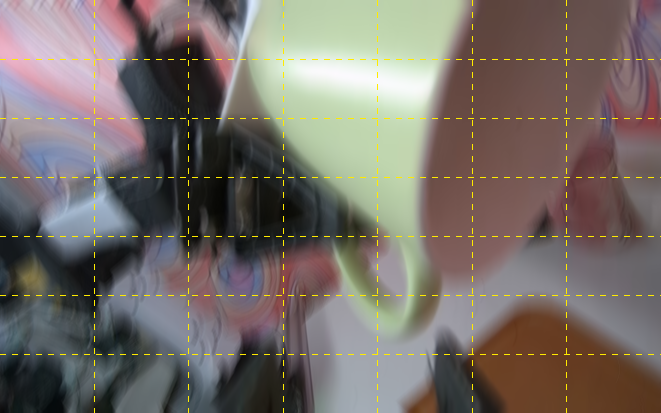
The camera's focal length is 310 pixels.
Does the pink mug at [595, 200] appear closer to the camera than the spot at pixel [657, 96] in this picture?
Yes
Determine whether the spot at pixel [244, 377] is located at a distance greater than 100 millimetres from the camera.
No
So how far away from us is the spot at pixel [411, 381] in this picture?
440 millimetres
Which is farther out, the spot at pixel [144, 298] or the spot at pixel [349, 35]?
The spot at pixel [144, 298]
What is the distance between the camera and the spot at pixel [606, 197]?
352 millimetres
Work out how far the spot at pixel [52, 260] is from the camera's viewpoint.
399 millimetres
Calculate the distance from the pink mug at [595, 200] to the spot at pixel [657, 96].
300 millimetres
